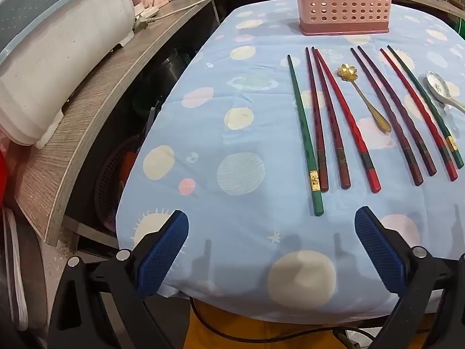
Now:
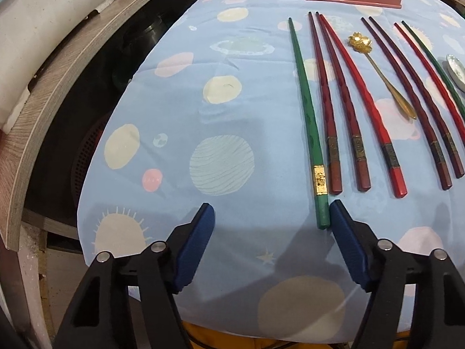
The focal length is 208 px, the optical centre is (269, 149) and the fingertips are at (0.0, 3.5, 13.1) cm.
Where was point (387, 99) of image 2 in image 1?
[368, 118]
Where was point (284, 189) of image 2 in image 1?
[287, 188]
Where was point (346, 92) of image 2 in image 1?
[333, 115]
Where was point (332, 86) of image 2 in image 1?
[323, 111]
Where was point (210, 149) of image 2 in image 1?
[231, 163]
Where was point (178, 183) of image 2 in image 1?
[208, 187]
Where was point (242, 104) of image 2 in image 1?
[255, 129]
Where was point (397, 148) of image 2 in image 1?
[373, 155]
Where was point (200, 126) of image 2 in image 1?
[223, 146]
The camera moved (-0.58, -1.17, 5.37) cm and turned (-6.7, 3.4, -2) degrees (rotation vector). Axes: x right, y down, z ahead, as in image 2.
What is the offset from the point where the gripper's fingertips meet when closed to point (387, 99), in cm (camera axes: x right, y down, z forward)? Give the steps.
Same point in image 1: (368, 118)
Lens distortion: too large to triangulate
Depth by eye: about 15.8 cm
Right of the camera: about 10.3 cm
Down from the camera: about -4.4 cm
From the fingertips = (right, down, depth) - fingertips = (10.3, -4.4, 15.8) - (0.0, 3.5, 13.1) = (10.3, -7.9, 2.7) cm
Would the fingertips close on that exact spot? no
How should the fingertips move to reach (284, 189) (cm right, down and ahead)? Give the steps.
Same point in image 1: (287, 188)
Lens distortion: small
Corrected for the turn = (287, 188) rotated by (6.7, -3.4, 2) degrees = (274, 164)
Parallax in y = 164 - 189 = -25 px
Pixels from centre = 164 - 149 = 15 px
Depth = (focal length * move down - pixels from centre * move ahead) / parallax = (208 * (-1.17) - 15 * 5.37) / (-25) = (-243.36 - 80.55) / (-25) = -323.91 / (-25) = 13.0 cm
Right of the camera = (x - centre x) * depth / focal length = (284 - 269) * 13.0 / 208 = 0.9 cm
Down from the camera = (y - centre y) * depth / focal length = (189 - 149) * 13.0 / 208 = 2.5 cm
From the fingertips = (right, down, depth) - fingertips = (0.9, 2.5, 13.0) - (0.0, 3.5, 13.1) = (0.9, -1.0, -0.1) cm
Would the fingertips close on that exact spot? yes
